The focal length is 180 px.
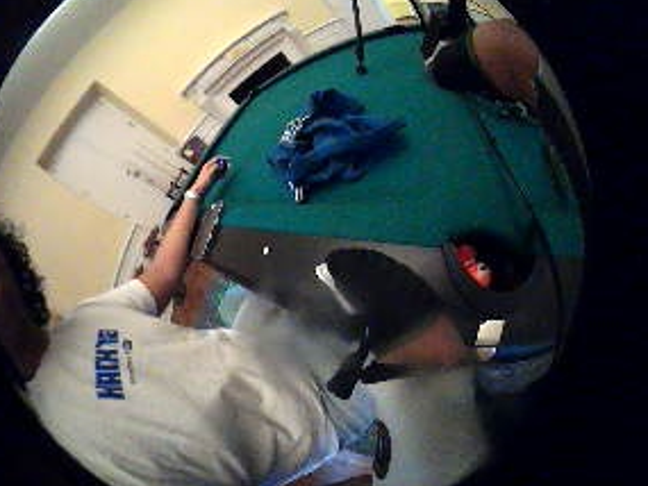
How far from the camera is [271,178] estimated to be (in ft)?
1.334

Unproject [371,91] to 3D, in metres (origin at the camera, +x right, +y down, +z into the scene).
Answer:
(0.147, -0.394, 0.364)

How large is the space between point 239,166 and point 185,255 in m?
0.358

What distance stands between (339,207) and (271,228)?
0.121 metres

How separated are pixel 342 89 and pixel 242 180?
0.438 meters

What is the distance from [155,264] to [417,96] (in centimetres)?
81.0

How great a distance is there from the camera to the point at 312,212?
256 mm

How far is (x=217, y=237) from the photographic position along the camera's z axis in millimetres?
373

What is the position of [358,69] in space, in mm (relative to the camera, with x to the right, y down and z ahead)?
(147, -573, 419)

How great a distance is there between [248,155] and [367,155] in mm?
451

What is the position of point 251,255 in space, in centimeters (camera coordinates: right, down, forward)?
(-12.5, 2.4, 28.9)

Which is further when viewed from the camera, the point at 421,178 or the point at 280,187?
the point at 280,187

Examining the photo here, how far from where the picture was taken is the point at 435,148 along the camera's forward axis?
0.788 ft

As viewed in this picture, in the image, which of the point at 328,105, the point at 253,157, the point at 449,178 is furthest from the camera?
the point at 253,157

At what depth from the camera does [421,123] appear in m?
0.265

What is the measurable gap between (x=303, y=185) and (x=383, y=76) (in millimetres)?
447

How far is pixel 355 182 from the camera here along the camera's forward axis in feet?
0.931

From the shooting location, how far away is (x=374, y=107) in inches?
13.22

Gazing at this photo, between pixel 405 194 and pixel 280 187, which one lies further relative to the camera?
pixel 280 187

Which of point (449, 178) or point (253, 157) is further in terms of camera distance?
point (253, 157)

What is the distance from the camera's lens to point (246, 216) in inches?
13.12

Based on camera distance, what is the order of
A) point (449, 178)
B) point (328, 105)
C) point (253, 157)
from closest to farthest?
point (449, 178) < point (328, 105) < point (253, 157)

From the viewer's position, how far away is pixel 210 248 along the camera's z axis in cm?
36.9
